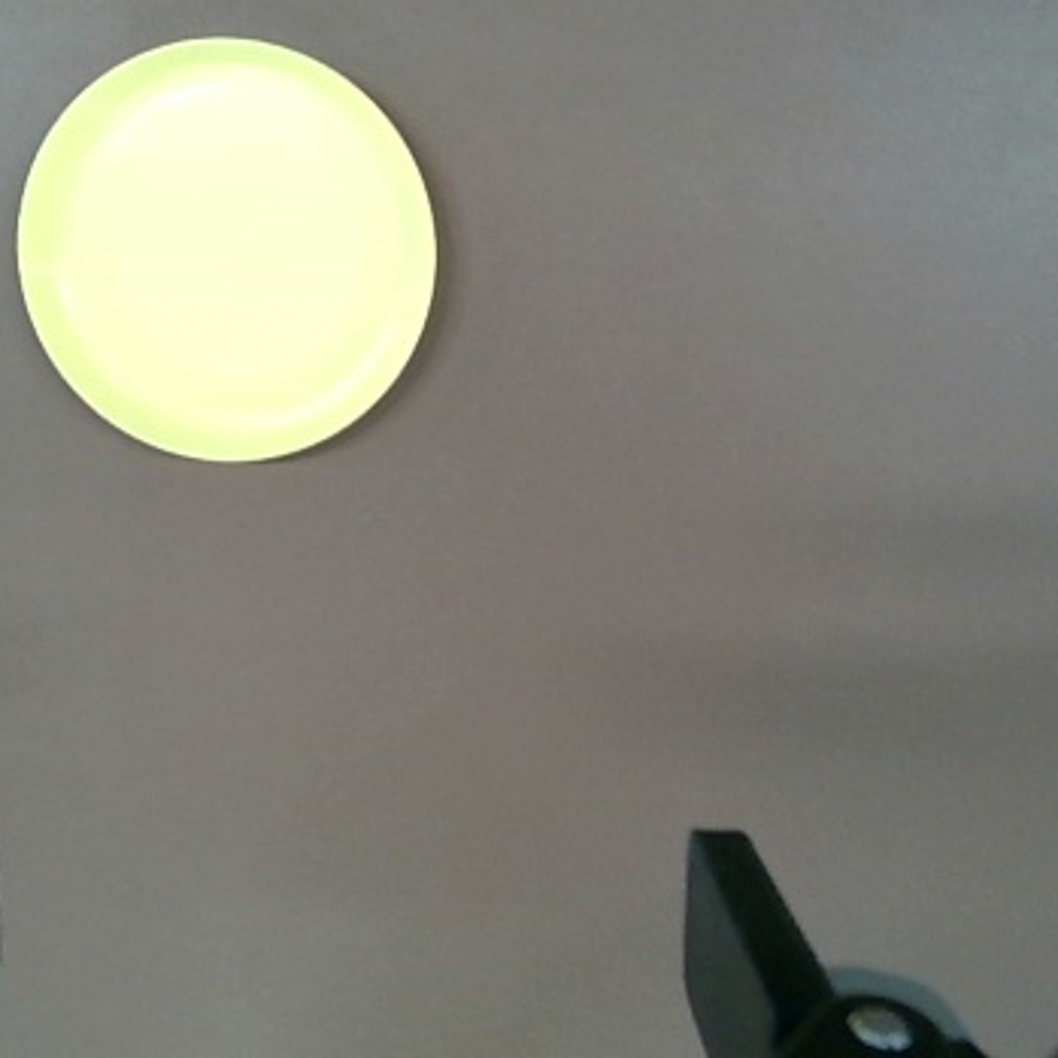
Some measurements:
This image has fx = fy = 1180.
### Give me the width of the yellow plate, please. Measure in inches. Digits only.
7.3

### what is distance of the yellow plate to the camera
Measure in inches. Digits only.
20.7

